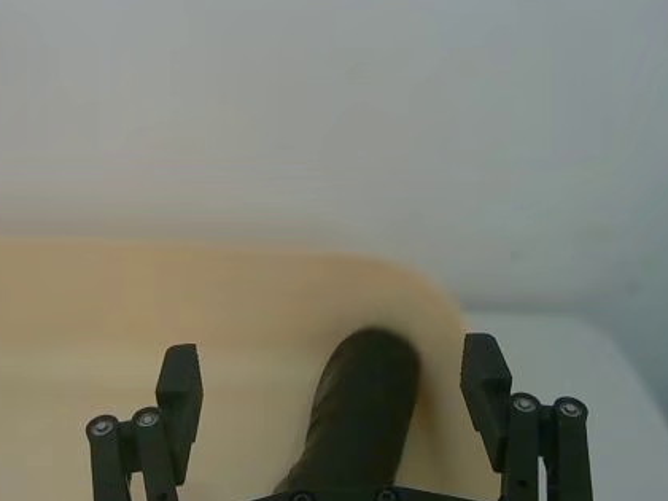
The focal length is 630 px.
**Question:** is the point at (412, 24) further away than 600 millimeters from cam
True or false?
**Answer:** false

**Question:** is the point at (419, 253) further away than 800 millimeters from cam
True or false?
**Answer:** false

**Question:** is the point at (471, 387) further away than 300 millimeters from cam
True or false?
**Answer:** false

